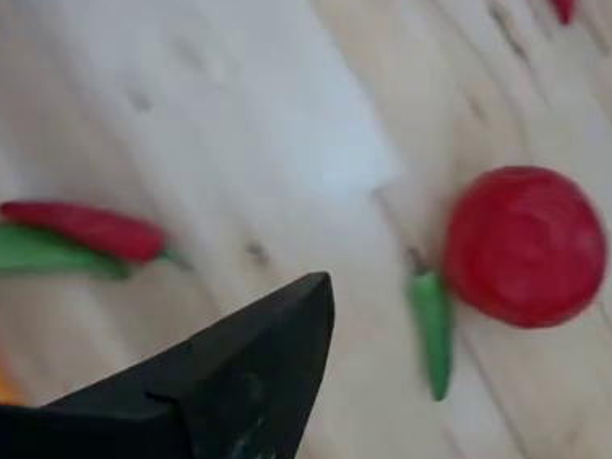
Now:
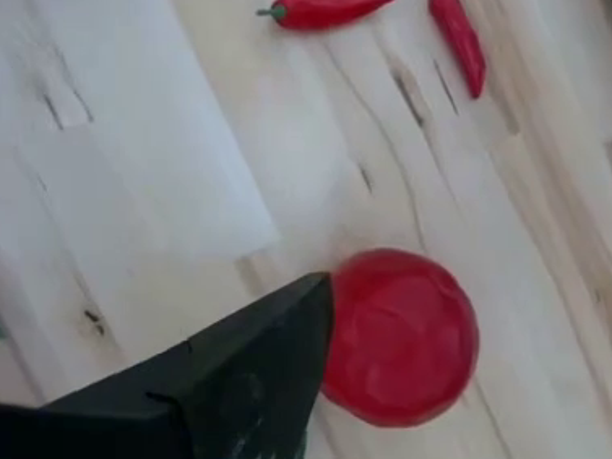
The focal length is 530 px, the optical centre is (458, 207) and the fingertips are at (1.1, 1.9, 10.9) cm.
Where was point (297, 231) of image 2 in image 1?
[421, 162]
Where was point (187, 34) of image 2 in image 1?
out of view
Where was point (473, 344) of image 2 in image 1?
[605, 247]
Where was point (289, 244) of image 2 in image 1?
[415, 175]
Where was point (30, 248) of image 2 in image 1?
[201, 191]
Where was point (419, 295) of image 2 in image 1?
[553, 203]
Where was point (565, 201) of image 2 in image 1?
out of view
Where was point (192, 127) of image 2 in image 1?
[317, 71]
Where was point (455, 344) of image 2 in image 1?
[590, 247]
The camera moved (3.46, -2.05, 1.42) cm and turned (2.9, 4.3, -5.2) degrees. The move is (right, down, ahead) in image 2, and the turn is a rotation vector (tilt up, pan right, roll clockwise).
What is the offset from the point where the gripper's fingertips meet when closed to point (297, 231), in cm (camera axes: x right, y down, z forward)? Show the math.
Same point in image 1: (421, 162)
Lens distortion: small
With the camera's turn undone = (421, 162) rotated by (-2.9, -4.3, 5.2) degrees = (384, 184)
Shift in x = 384 - 297 = 87 px
Pixels from centre = 384 - 458 = -74 px
Depth = (focal length * move right - pixels from centre * move ahead) / shift = (530 * 3.46 - (-74) * 1.42) / 87 = (1833.8 - (-105.08)) / 87 = 1938.88 / 87 = 22.3 cm
Right of the camera = (x - centre x) * depth / focal length = (297 - 458) * 22.3 / 530 = -6.8 cm
Down from the camera = (y - centre y) * depth / focal length = (231 - 207) * 22.3 / 530 = 1.0 cm
Offset = (right, down, depth) - fingertips = (-6.8, 1.0, 22.3) - (1.1, 1.9, 10.9) = (-7.9, -0.9, 11.4) cm
Between the fingers? no
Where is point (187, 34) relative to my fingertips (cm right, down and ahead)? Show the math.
Same point in image 1: out of view, so can't triangulate
Estimated depth ~ 21.4 cm
Right of the camera ~ -11.1 cm
Down from the camera ~ -7.0 cm
Offset = (right, down, depth) - fingertips = (-11.1, -7.0, 21.4) - (1.1, 1.9, 10.9) = (-12.2, -8.9, 10.5) cm
Between the fingers? no
